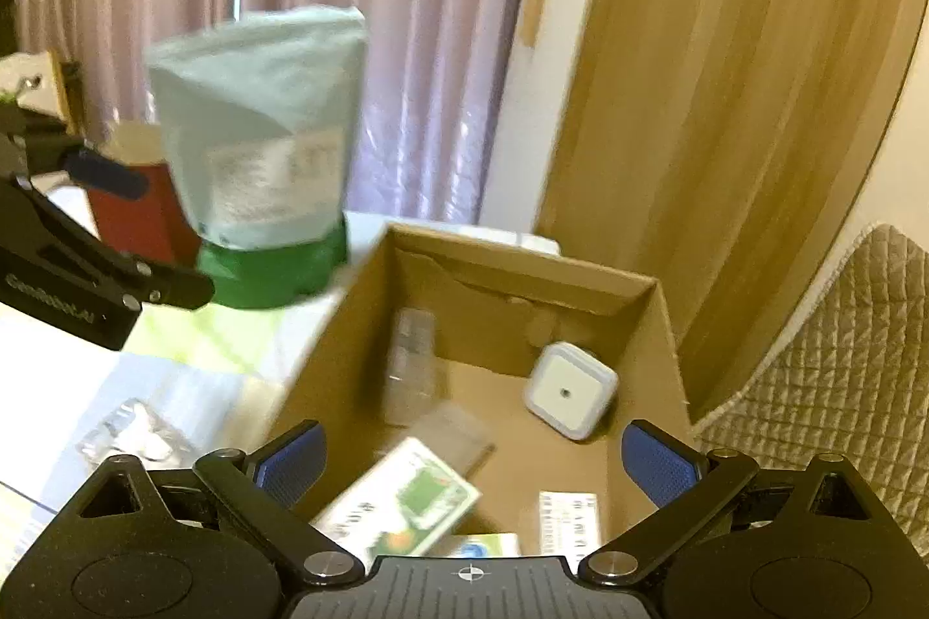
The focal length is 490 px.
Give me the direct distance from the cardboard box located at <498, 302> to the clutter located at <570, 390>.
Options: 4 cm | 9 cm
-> 9 cm
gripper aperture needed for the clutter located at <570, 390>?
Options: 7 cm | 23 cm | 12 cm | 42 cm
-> 7 cm
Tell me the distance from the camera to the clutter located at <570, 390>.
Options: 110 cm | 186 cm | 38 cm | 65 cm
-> 38 cm
